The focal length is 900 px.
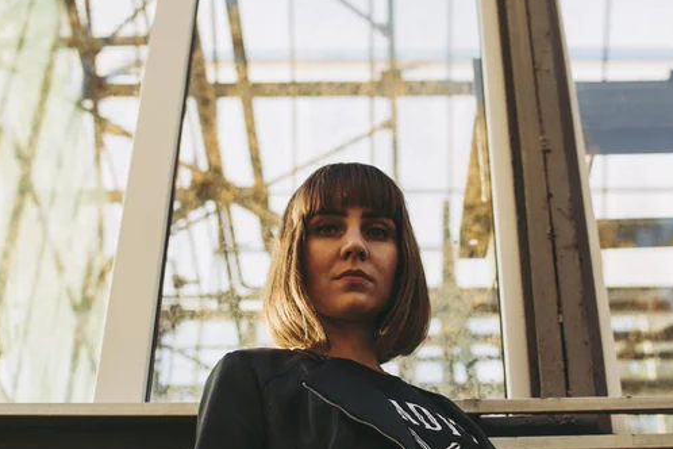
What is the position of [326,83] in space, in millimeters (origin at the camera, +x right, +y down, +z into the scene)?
(-22, -306, 1948)

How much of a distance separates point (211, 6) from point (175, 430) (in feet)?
3.39

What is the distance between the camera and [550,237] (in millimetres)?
1650

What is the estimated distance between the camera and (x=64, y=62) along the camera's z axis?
198 centimetres

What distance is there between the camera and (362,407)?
1.04 m

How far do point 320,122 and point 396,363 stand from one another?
565mm

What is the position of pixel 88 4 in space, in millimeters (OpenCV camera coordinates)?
(-566, -501, 2070)

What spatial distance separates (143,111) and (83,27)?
328 mm

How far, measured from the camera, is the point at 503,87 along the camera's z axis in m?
1.87

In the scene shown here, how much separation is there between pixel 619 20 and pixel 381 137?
626mm

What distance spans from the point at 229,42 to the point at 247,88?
13 centimetres

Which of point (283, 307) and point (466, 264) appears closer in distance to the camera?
point (283, 307)

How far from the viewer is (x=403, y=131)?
1865mm

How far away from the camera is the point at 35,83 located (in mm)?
1954

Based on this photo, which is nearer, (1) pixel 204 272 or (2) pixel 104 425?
(2) pixel 104 425

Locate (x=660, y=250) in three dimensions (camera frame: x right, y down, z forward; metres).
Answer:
(0.62, 0.05, 1.72)

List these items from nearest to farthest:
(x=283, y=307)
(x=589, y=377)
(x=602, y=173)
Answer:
1. (x=283, y=307)
2. (x=589, y=377)
3. (x=602, y=173)

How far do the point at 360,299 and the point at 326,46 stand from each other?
3.13 ft

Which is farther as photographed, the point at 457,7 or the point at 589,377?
the point at 457,7

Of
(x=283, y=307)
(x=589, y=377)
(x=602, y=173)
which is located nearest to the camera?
(x=283, y=307)

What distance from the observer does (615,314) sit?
1630 mm

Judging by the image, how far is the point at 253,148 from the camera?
1.85 m

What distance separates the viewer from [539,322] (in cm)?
157
